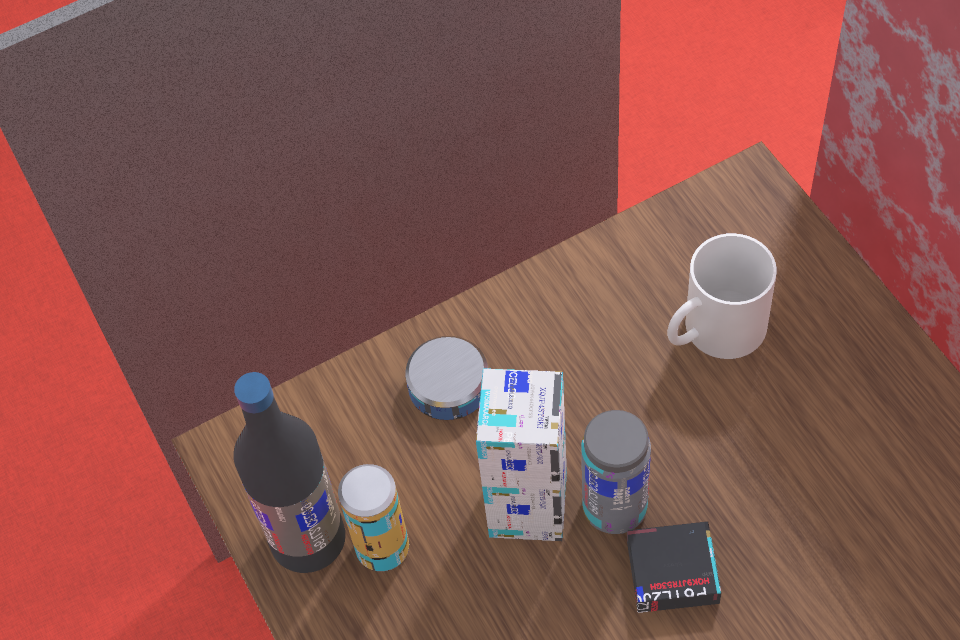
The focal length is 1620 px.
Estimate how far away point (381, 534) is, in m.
1.504
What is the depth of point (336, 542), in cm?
156.9
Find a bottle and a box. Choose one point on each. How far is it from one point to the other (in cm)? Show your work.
Bottle: pixel (286, 481), depth ≈ 142.1 cm
Box: pixel (522, 453), depth ≈ 142.9 cm
Gap across the image ≈ 20.9 cm
Depth gap = 142.9 - 142.1 = 0.8 cm
Straight-line distance = √(gap across the image² + depth gap²) = √(20.9² + 0.8²) = 20.9 cm
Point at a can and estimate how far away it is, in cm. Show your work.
Location: (374, 517)
Opposite edges: (347, 524), (401, 511)
Apparent span = √((401 - 347)² + (524 - 511)²) = 56 px
Actual span ≈ 5.2 cm
Depth = focal length · actual span / apparent span = 1620 · 5.2 / 56 = 150.4 cm
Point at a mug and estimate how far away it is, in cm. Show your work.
Location: (730, 281)
Opposite edges: (709, 354), (748, 236)
Apparent span = √((748 - 709)² + (354 - 236)²) = 124 px
Actual span ≈ 13.1 cm
Depth = focal length · actual span / apparent span = 1620 · 13.1 / 124 = 171.1 cm
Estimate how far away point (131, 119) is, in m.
1.752
